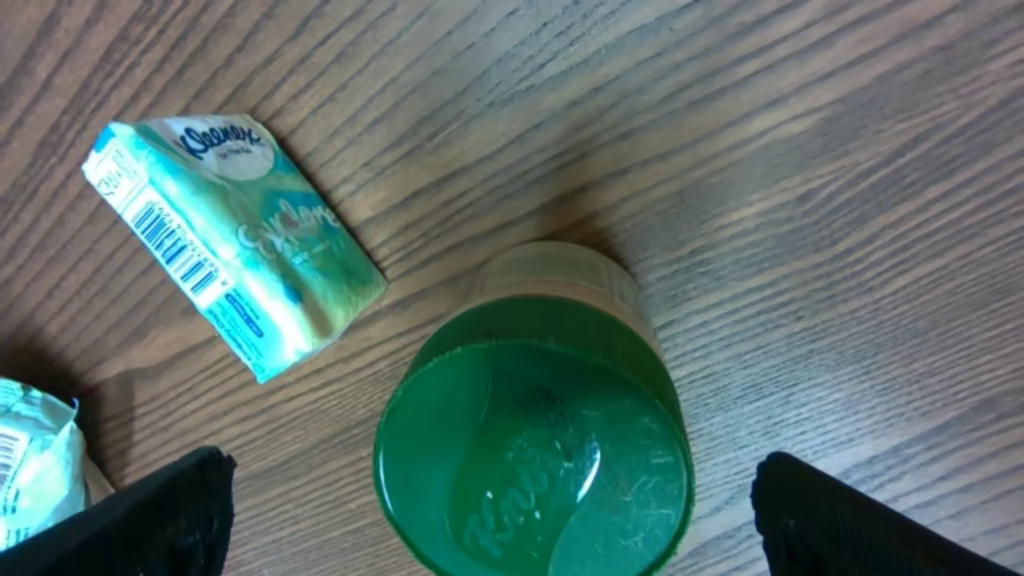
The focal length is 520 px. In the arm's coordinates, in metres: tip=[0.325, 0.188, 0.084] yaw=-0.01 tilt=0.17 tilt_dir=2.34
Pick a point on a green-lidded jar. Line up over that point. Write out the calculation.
Green-lidded jar: at (536, 432)
Where the gripper would land: (510, 456)
Offset right in the image: about 0.005 m
Offset up in the image: about 0.006 m
Image right, in the arm's axes = (cos(yaw), sin(yaw)) = (cos(-0.01), sin(-0.01)) = (1.000, -0.010)
Image up, in the arm's axes = (-sin(yaw), cos(yaw)) = (0.010, 1.000)
Move = offset right * image right + offset up * image up = 0.005 * (1.000, -0.010) + 0.006 * (0.010, 1.000) = (0.005, 0.006) m
Target = tip + move = (0.325, 0.188) + (0.005, 0.006) = (0.330, 0.194) m
Length of the move = sqrt(0.005^2 + 0.006^2) = 0.008 m
Already lined up (within 0.02 m)? 0.008 < 0.02, so yes
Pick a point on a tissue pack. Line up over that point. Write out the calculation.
Tissue pack: at (237, 240)
Where the gripper would land: (510, 456)
Offset right in the image: about -0.078 m
Offset up in the image: about 0.032 m
Image right, in the arm's axes = (cos(yaw), sin(yaw)) = (cos(-0.01), sin(-0.01)) = (1.000, -0.010)
Image up, in the arm's axes = (-sin(yaw), cos(yaw)) = (0.010, 1.000)
Move = offset right * image right + offset up * image up = -0.078 * (1.000, -0.010) + 0.032 * (0.010, 1.000) = (-0.078, 0.033) m
Target = tip + move = (0.325, 0.188) + (-0.078, 0.033) = (0.247, 0.221) m
Length of the move = sqrt((-0.078)^2 + 0.033^2) = 0.085 m
Already lined up (within 0.02 m)? 0.085 >= 0.02, so no
